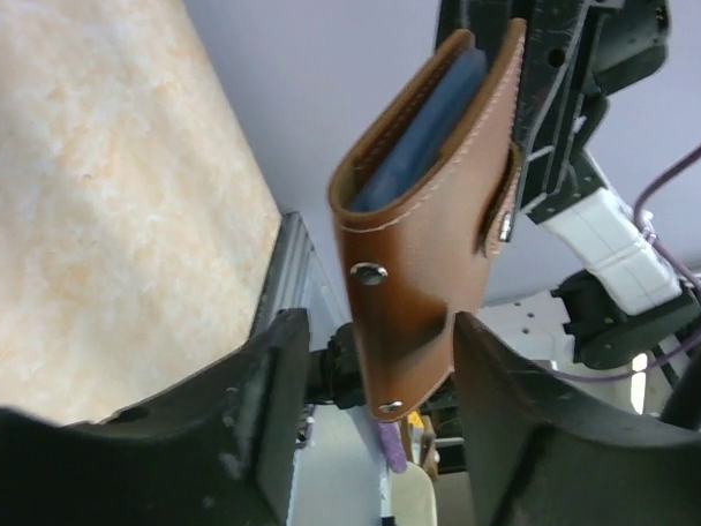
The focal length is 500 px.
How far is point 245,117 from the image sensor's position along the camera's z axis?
0.73m

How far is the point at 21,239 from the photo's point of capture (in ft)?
1.00

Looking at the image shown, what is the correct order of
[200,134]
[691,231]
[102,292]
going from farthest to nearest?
[691,231]
[200,134]
[102,292]

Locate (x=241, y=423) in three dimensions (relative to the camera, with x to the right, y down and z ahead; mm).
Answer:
(-17, 25, 78)

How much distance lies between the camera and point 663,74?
1.940 feet

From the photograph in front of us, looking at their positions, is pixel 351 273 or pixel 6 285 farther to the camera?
pixel 6 285

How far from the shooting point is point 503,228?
162mm

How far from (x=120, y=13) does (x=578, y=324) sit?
1.736ft

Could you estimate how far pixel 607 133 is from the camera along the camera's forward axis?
64.6cm

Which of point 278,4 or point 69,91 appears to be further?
point 278,4

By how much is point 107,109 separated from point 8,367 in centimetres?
22.2

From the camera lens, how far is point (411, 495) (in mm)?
1088

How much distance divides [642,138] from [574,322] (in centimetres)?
31.7

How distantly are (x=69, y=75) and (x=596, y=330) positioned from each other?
514 mm

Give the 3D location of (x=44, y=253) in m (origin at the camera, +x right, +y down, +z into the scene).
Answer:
(-0.190, -0.006, 0.318)

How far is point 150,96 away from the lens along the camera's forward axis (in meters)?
0.47

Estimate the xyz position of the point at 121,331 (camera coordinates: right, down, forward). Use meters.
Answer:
(-0.166, 0.050, 0.371)

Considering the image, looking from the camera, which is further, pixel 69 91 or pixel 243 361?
pixel 69 91

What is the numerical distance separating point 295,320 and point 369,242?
0.04m

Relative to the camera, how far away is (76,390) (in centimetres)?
32.0

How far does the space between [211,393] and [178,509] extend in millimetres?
27

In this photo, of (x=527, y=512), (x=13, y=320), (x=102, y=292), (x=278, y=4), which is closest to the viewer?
(x=527, y=512)

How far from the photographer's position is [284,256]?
2.402ft
